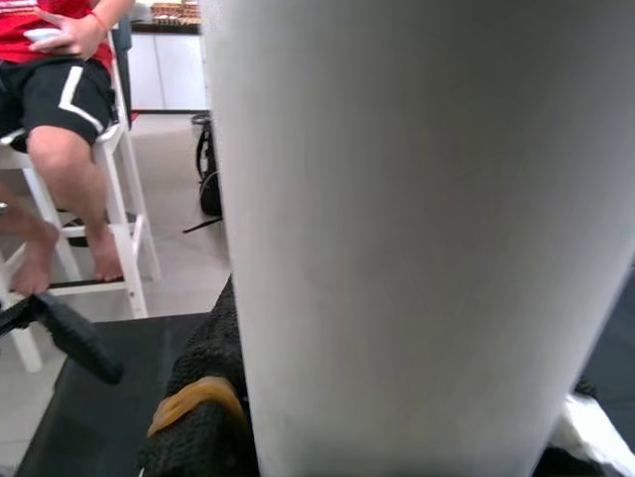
Camera-to-person range? (Use "N/A" if it's out of view.)
about 91.5 centimeters
What's the range from the camera to pixel [289, 409]?
about 5.9 centimeters
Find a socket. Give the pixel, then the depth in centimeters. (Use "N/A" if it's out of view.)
N/A
closest to cam between pixel [138, 282] and pixel [15, 85]?
pixel [15, 85]
